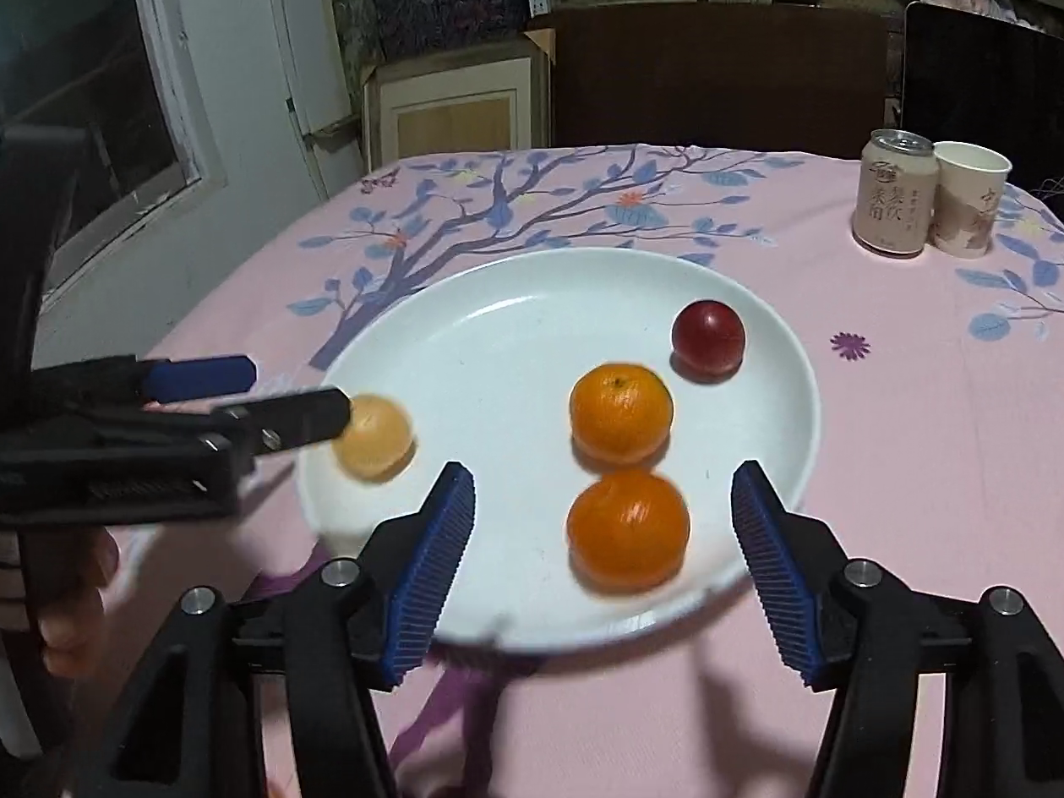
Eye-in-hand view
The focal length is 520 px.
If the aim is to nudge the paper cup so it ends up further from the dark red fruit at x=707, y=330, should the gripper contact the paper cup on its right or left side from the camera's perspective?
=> left
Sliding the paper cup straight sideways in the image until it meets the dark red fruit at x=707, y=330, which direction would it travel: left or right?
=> left
